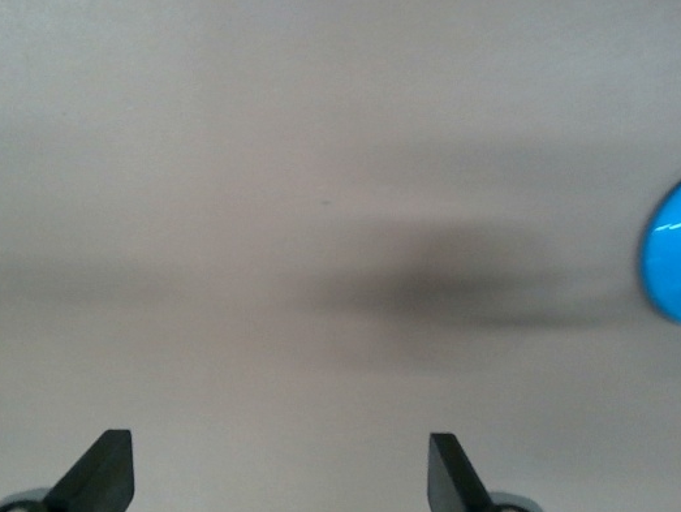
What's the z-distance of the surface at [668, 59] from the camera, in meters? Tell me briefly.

In camera coordinates, the surface at [668, 59] has a depth of 0.34 m.

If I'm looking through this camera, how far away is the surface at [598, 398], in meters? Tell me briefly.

The camera sees the surface at [598, 398] at a depth of 0.43 m.

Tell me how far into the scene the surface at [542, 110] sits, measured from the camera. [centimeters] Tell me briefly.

The surface at [542, 110] appears at a camera distance of 35 cm.

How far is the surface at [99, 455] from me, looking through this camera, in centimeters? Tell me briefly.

The camera is separated from the surface at [99, 455] by 13 cm.

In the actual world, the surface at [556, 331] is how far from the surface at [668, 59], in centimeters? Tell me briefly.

The estimated distance from the surface at [668, 59] to the surface at [556, 331] is 20 cm.

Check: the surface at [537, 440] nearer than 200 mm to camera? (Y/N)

N

